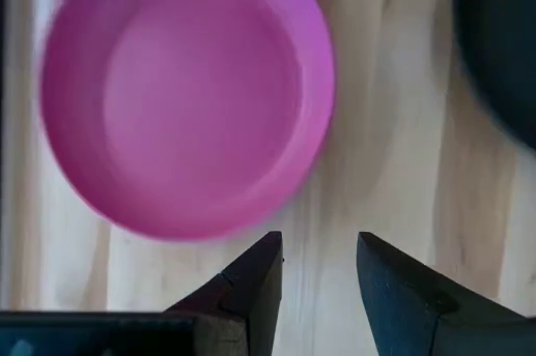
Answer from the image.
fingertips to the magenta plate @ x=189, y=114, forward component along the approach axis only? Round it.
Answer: around 13 cm
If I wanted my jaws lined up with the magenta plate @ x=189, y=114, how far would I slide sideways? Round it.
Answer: 8 cm to the left
